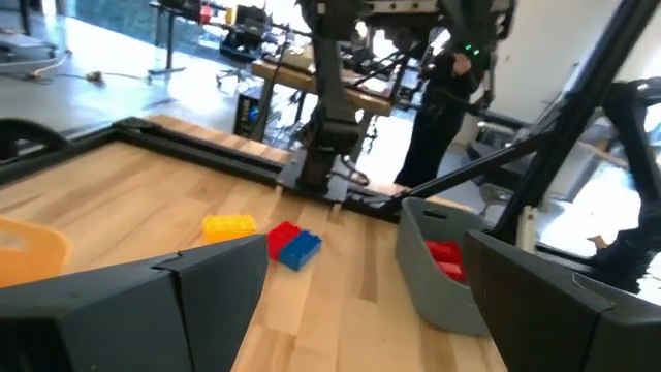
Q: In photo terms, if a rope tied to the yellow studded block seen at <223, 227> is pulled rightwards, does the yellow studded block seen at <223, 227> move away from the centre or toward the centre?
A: toward the centre
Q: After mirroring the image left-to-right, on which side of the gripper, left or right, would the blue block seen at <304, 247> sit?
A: right
